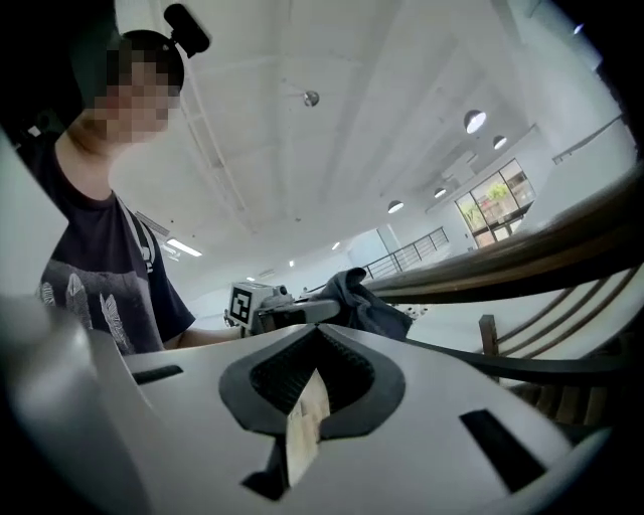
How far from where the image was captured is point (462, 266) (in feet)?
0.54

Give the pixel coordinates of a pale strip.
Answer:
(305,427)

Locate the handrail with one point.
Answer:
(522, 261)

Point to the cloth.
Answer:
(363, 299)

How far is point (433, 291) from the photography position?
0.22 metres

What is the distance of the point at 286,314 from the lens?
214 mm
